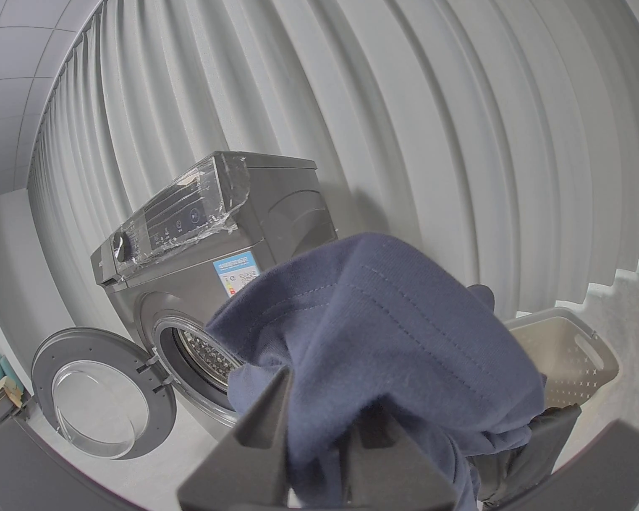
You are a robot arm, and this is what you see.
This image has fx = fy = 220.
the point at (318, 239) observed depth	47.1 cm.
depth reading for the point at (263, 110)	71.0 cm.
larger camera distance the point at (214, 134) or the point at (459, 129)	The point at (214, 134).
